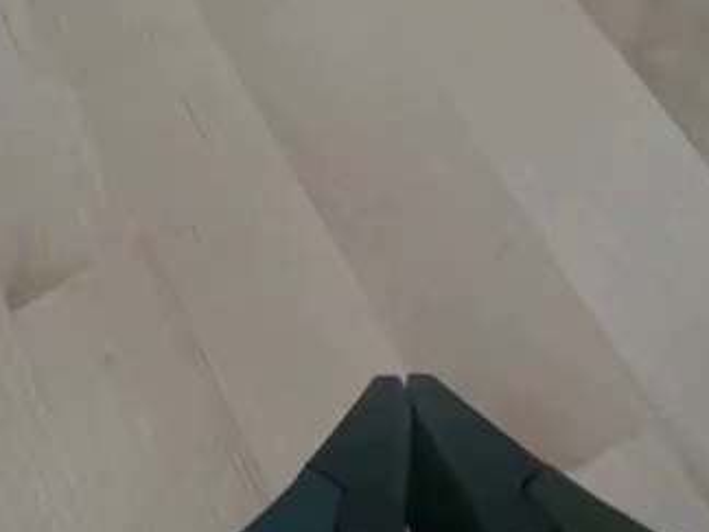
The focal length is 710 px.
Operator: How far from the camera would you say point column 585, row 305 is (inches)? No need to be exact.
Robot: 7
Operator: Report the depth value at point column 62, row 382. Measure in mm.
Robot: 198
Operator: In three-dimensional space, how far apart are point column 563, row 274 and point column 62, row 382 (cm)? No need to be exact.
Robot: 14
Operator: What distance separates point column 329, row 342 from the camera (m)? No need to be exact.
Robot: 0.19
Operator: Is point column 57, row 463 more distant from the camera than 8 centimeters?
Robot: Yep.
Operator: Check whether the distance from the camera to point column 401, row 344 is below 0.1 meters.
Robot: Nope.
